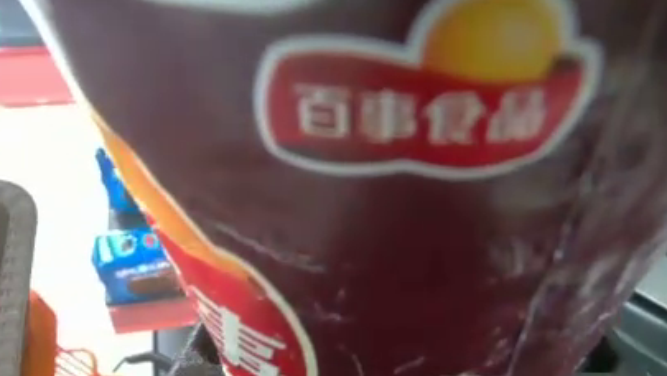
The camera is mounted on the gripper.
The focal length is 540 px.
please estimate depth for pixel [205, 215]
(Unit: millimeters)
Roughly 42 millimeters from the viewpoint.
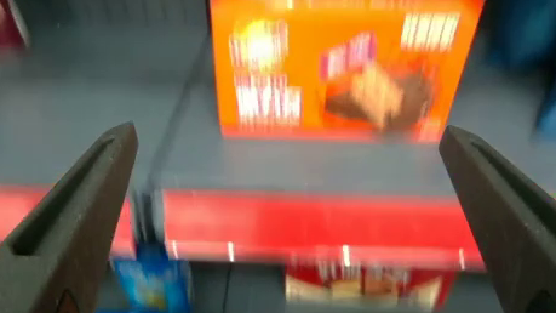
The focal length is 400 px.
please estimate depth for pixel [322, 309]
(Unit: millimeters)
Roughly 661 millimeters from the viewpoint.
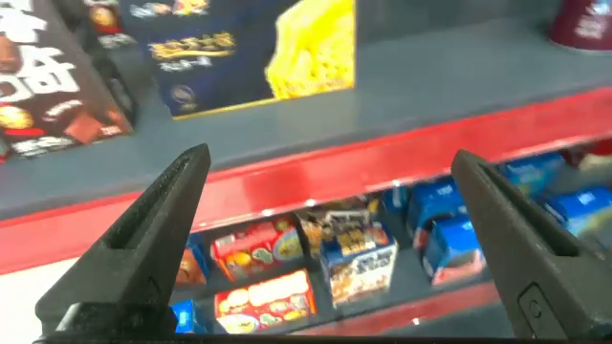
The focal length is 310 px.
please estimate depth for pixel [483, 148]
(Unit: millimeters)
Roughly 254 millimeters from the viewpoint.
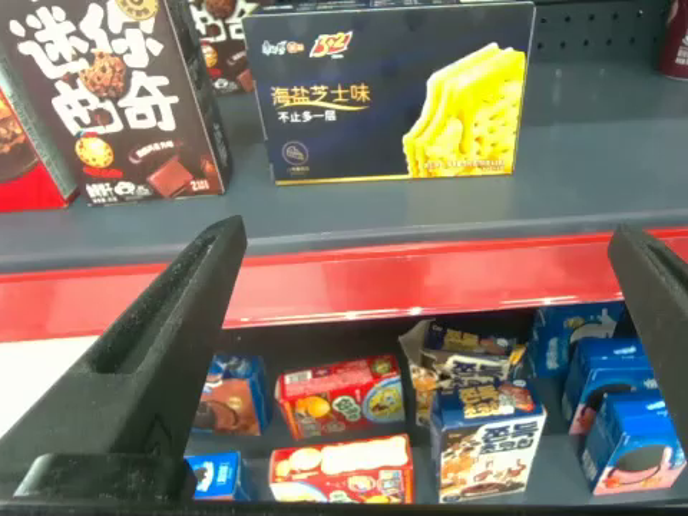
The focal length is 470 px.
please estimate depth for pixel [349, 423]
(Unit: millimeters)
Roughly 611 millimeters from the viewpoint.
